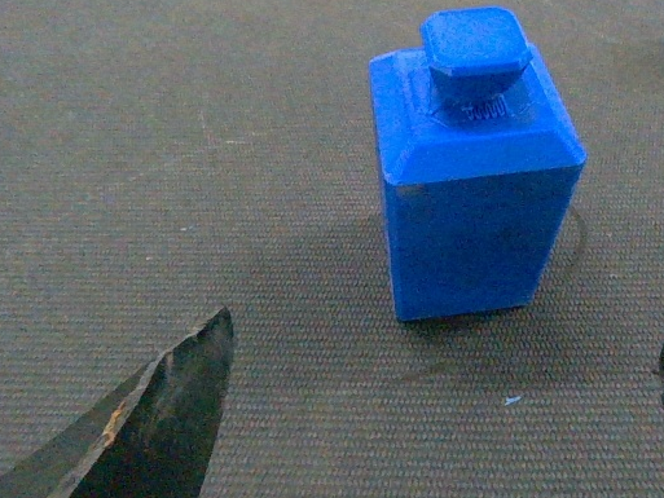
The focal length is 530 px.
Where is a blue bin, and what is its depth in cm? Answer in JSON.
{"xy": [483, 154], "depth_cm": 11.8}
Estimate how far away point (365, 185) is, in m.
0.216
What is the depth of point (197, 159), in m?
0.226
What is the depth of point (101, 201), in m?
0.212
